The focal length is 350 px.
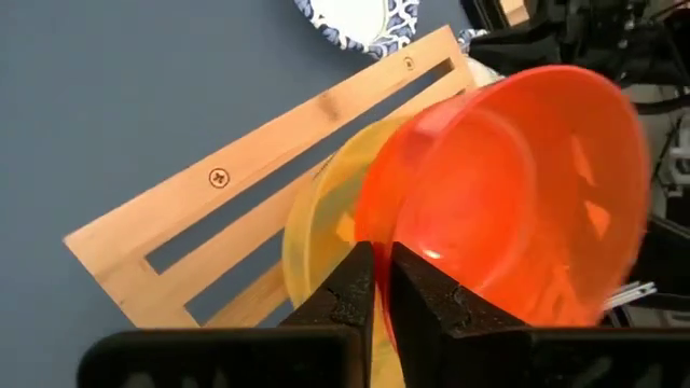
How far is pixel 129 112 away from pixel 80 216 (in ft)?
0.301

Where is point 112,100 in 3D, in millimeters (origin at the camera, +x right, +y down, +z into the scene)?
(-193, -80, 283)

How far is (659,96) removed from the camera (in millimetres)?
319

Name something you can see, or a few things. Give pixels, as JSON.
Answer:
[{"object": "yellow bowl", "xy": [329, 220]}]

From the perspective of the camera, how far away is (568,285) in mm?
152

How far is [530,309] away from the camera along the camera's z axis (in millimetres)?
152

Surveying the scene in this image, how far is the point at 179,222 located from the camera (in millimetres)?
139

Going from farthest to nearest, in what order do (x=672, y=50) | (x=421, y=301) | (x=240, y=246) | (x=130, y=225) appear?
(x=672, y=50), (x=240, y=246), (x=130, y=225), (x=421, y=301)

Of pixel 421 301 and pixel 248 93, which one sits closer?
pixel 421 301

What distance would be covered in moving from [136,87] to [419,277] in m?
0.312

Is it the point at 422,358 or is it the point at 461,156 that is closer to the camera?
the point at 422,358

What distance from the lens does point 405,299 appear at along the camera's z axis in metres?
0.081

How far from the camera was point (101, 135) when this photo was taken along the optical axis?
0.904 ft

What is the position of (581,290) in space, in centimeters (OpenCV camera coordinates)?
(10.0, 4.0, 14.8)

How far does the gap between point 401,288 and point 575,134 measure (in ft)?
0.350

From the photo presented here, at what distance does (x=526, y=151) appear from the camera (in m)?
0.151

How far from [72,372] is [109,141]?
0.173 m

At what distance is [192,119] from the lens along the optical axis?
1.043 feet
